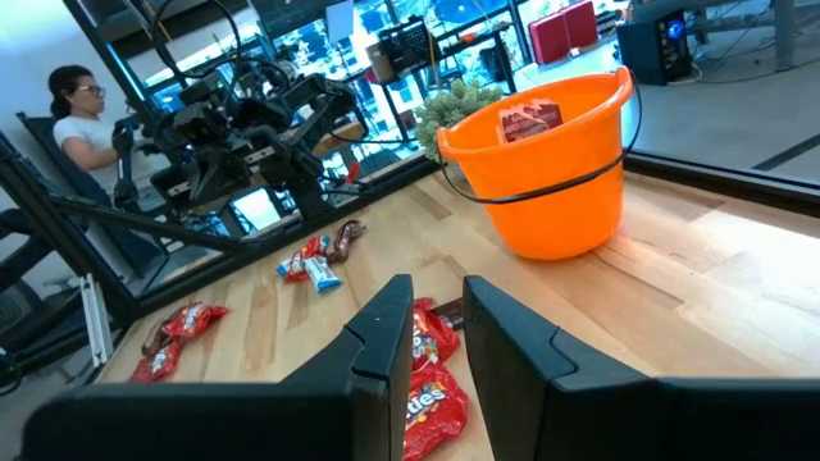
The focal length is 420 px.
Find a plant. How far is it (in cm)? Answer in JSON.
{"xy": [445, 109], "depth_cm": 59.8}
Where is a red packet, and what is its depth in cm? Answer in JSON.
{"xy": [437, 398], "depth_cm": 29.6}
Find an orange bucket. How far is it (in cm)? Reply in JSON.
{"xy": [554, 226], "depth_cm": 35.4}
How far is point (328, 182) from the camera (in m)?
0.787
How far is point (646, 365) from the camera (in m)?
0.262
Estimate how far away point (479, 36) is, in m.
3.609
